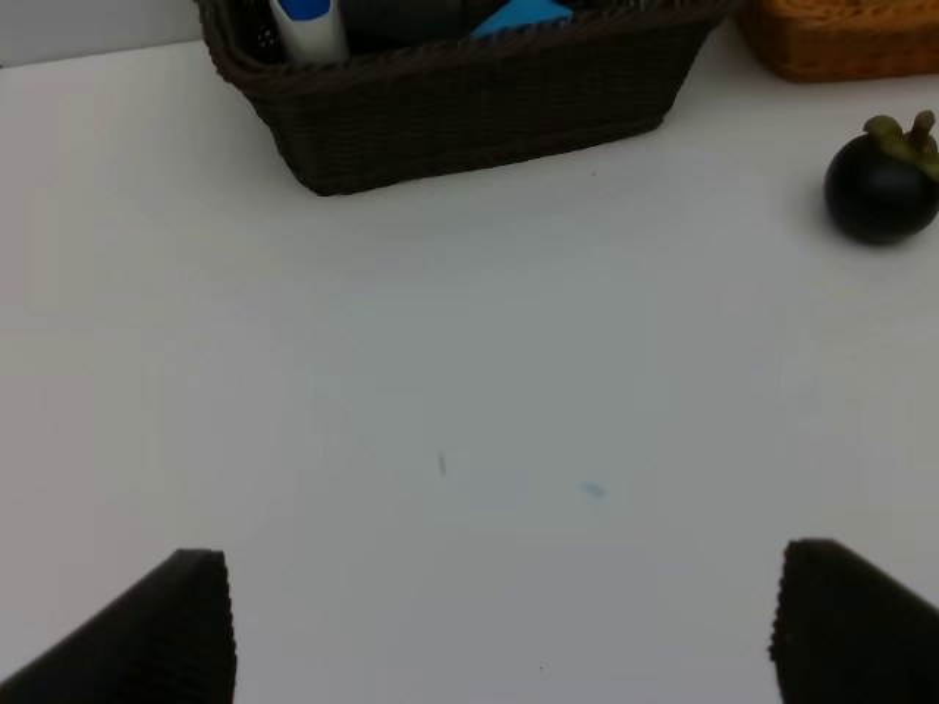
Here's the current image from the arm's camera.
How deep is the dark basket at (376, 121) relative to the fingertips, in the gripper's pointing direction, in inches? Looking down the gripper's axis, the fingertips are behind the dark basket at (376, 121) by 15.1 in.
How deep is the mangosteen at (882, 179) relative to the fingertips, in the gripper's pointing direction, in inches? Looking down the gripper's axis, the fingertips are behind the mangosteen at (882, 179) by 14.3 in.
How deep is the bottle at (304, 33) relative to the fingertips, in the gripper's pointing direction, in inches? Looking down the gripper's axis, the fingertips are behind the bottle at (304, 33) by 16.3 in.
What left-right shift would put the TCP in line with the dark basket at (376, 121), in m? The lateral shift required before the jaws line up with the dark basket at (376, 121) is 0.055 m left.
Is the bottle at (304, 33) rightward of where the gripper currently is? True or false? false
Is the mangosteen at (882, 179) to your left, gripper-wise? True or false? false
